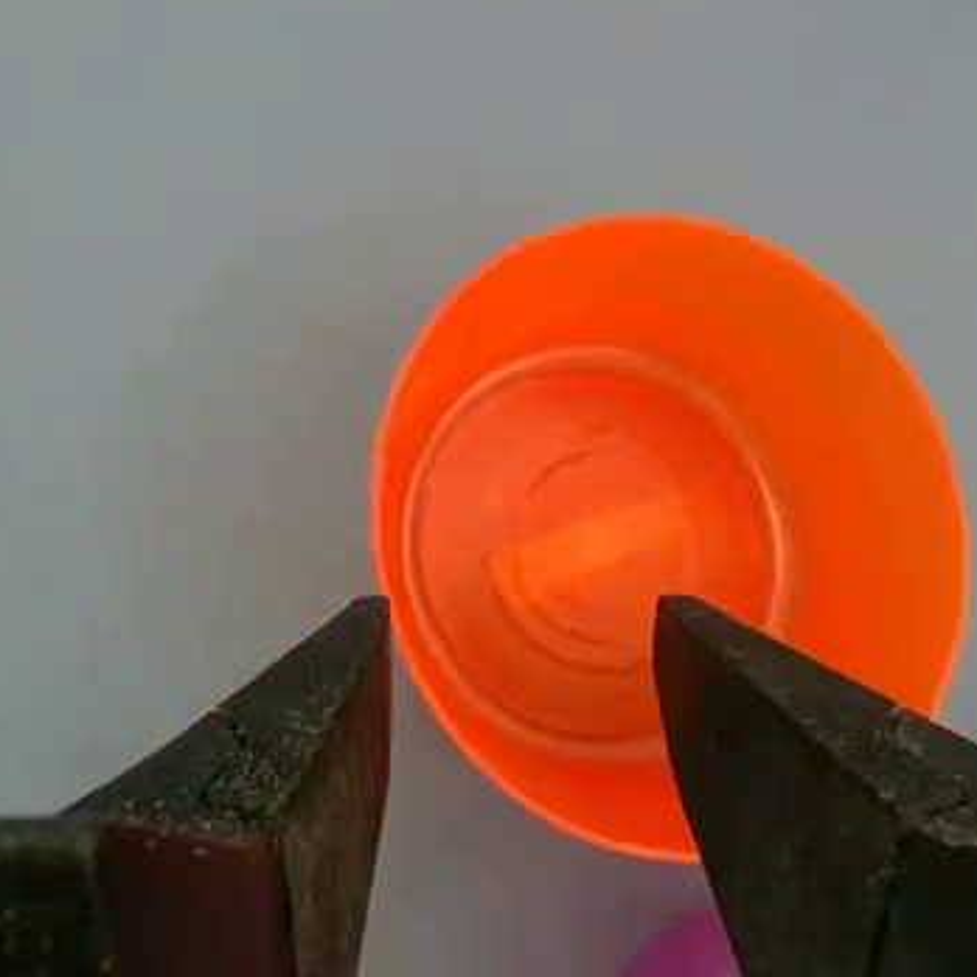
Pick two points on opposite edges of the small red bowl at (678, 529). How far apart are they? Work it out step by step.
Real span ≈ 11.3 cm
Edge pixels: (411, 670), (909, 365)
Span in the image = √((909 − 411)² + (670 − 365)²) = 584 px
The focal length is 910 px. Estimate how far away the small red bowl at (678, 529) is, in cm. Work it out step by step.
Distance = focal length × real span / span in the image = 910 × 11.3 / 584 = 17.6 cm
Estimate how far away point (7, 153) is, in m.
0.179
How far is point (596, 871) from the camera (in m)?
0.176
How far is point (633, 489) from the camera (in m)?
0.195
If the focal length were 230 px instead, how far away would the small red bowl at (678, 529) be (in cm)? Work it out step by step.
Distance = focal length × real span / span in the image = 230 × 11.3 / 584 = 4.5 cm
